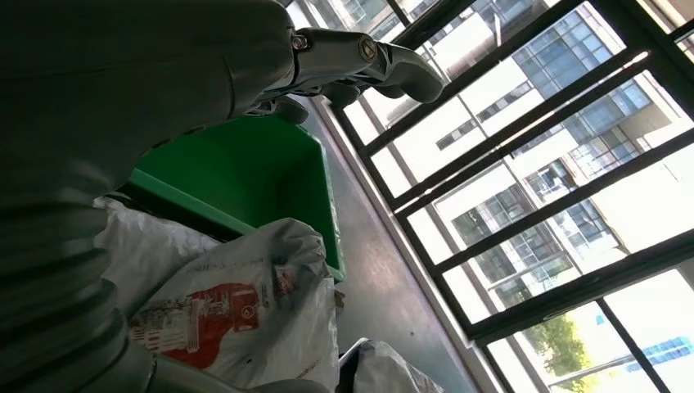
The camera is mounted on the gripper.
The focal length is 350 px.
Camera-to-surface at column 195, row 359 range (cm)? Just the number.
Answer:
22.5
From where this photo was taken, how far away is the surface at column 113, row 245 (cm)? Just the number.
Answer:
22.5
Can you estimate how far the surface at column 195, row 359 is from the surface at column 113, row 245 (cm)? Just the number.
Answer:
9.1
